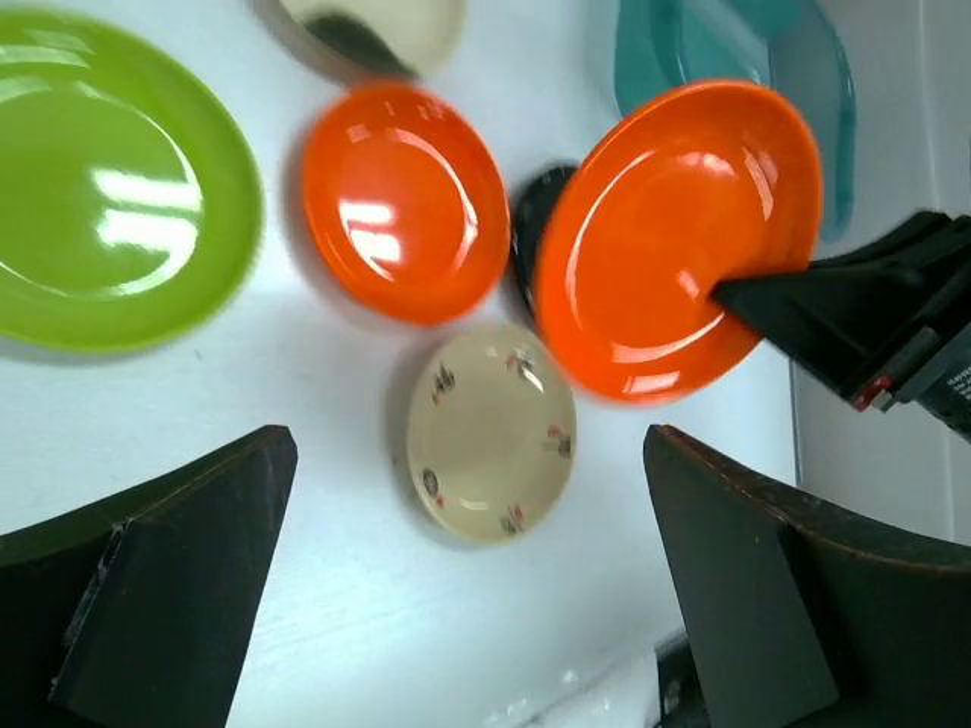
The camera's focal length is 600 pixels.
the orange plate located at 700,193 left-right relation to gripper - Right
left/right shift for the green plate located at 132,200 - Left by 6.5 in
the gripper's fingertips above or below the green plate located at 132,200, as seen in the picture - Below
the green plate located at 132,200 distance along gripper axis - 6.3 in
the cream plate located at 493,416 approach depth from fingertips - 6.3 in
